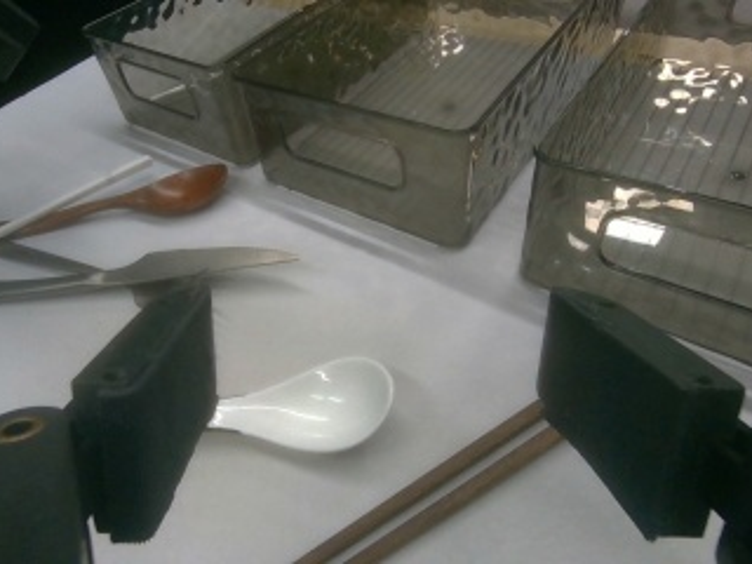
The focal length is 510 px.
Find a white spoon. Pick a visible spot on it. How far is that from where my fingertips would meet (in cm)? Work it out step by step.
Where the fingertips would meet: at (371, 312), depth ~ 11.2 cm
White spoon: at (316, 407), depth ~ 23.4 cm
Forward = object depth - fingertip depth = 23.4 - 11.2 = 12.2 cm
Right of the fingertips ~ -1.6 cm
Down from the fingertips ~ 5.1 cm
Straight-line distance = sqrt(forward**2 + right**2 + down**2) = sqrt(12.2**2 + (-1.6)**2 + 5.1**2) = 13.3 cm
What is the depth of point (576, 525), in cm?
18.7
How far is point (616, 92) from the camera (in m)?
0.305
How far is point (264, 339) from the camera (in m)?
0.264
